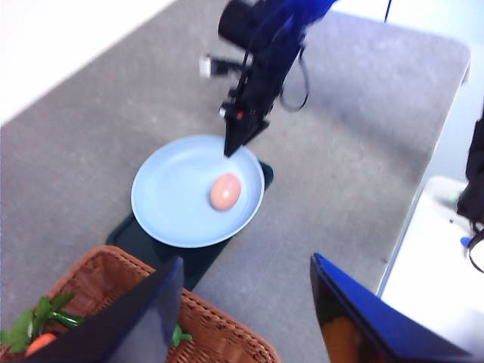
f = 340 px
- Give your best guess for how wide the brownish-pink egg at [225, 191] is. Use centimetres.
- 4.8 cm
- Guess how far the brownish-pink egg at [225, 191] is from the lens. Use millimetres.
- 550 mm
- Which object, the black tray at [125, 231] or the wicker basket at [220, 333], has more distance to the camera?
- the black tray
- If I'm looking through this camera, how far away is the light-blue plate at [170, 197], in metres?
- 0.587 m
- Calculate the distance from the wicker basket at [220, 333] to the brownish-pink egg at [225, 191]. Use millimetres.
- 216 mm
